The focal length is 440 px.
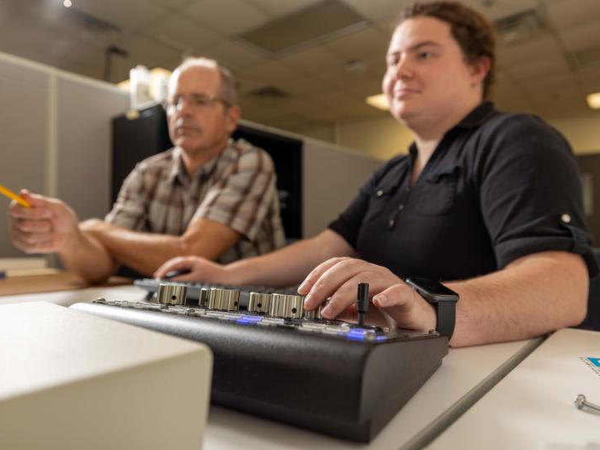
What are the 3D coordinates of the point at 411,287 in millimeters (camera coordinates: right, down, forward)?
(102, 57, 406)

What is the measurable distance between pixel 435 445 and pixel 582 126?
20.5ft

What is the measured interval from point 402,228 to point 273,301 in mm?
523

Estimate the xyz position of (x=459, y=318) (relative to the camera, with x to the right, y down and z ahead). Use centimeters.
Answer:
(16, 9, 45)

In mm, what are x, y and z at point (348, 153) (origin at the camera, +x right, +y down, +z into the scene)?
(262, -383, 2390)

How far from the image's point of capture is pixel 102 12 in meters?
2.93

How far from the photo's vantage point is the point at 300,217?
6.42ft

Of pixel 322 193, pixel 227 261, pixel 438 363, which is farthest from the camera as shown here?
pixel 322 193

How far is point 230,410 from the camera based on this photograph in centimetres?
27

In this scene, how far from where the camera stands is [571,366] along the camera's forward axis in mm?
393

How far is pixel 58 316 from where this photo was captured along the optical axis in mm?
246

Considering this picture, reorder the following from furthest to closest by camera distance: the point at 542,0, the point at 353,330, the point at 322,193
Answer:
the point at 542,0 → the point at 322,193 → the point at 353,330

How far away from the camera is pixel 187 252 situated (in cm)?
100

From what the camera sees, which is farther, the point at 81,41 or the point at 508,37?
the point at 508,37

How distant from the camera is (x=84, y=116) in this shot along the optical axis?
1.47m

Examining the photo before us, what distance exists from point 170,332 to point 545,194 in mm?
546

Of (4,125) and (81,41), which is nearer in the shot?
(4,125)

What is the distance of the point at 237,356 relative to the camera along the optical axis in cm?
25

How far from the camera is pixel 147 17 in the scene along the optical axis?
3069 mm

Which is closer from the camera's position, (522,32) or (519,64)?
(522,32)

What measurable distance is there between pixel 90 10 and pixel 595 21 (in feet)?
11.2

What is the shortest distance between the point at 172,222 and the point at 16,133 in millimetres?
530

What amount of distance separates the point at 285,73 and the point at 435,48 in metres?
3.51
